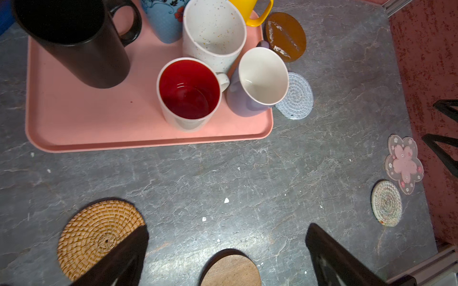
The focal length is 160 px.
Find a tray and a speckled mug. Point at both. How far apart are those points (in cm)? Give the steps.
Tray: at (78, 117), depth ≈ 24.2 cm
Speckled mug: at (213, 22), depth ≈ 26.4 cm
Difference in the image plane ≈ 25.0 cm
Depth difference = 26.4 - 24.2 = 2.2 cm
Total distance = sqrt(difference in the image plane^2 + depth difference^2) = sqrt(25.0^2 + 2.2^2) = 25.1 cm
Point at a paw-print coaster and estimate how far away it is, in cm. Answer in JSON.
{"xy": [403, 164], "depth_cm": 45.4}
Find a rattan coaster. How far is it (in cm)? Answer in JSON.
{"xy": [102, 224], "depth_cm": 23.3}
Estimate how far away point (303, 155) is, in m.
0.358
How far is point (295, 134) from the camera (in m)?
0.358
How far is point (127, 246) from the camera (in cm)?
7.7
